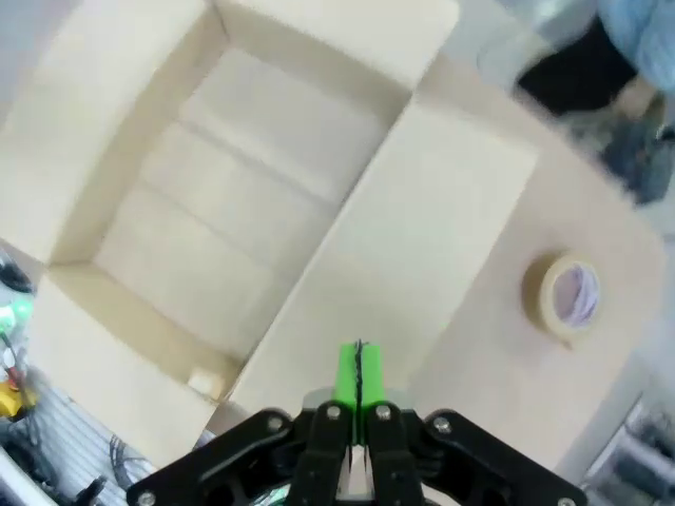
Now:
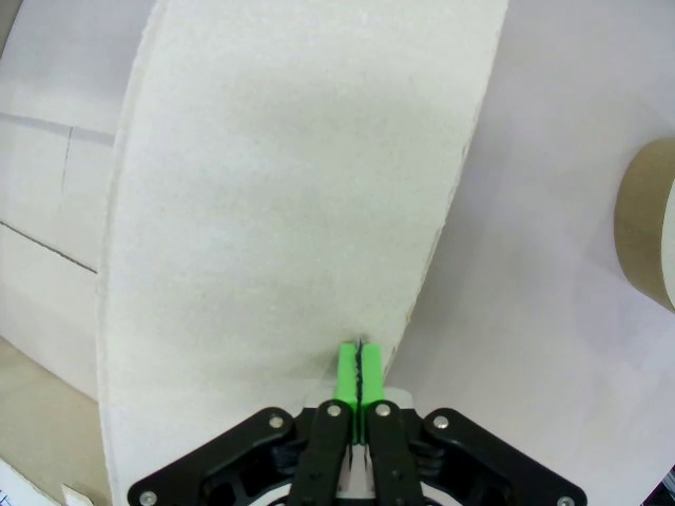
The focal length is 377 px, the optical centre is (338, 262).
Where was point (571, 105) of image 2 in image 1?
[509, 228]
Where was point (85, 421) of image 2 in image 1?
[184, 342]
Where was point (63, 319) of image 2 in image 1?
[192, 271]
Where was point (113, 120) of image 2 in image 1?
[284, 167]
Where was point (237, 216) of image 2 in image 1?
[388, 237]
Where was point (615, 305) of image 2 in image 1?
[516, 331]
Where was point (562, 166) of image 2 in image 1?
[498, 255]
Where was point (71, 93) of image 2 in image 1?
[256, 137]
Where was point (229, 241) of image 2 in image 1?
[383, 244]
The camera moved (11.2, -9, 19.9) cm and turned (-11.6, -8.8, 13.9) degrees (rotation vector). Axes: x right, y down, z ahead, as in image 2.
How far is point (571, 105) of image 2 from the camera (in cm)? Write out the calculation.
Match in image 1: (509, 228)
Lens distortion: too large to triangulate
Depth ≈ 17.5 cm
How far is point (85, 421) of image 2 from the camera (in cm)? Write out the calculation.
Match in image 1: (184, 342)
Lens distortion: too large to triangulate
Depth ≈ 24.0 cm
